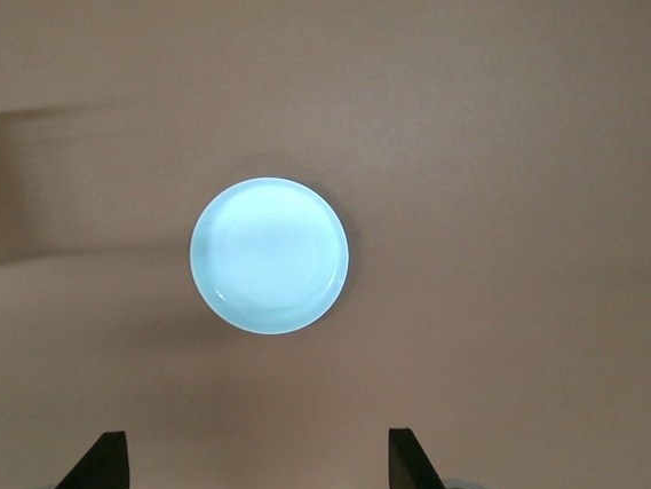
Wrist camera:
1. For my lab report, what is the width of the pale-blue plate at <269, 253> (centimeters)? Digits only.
18.6
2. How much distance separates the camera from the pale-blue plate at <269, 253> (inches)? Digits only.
20.6
